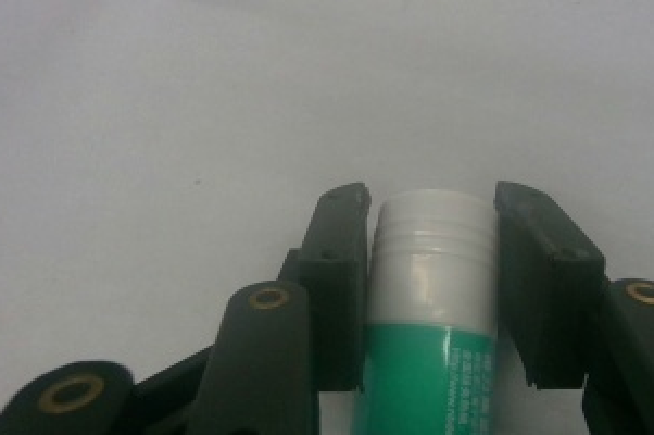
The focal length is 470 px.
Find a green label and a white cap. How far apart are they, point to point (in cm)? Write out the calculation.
Green label: at (422, 418), depth ≈ 7.5 cm
White cap: at (437, 240), depth ≈ 8.7 cm
Difference in the image plane ≈ 2.8 cm
Depth difference = 8.7 - 7.5 = 1.2 cm
Total distance = √(difference in the image plane² + depth difference²) = √(2.8² + 1.2²) = 3.0 cm
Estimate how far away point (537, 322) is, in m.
0.077
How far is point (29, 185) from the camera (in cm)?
11.9
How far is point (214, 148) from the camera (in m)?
0.122
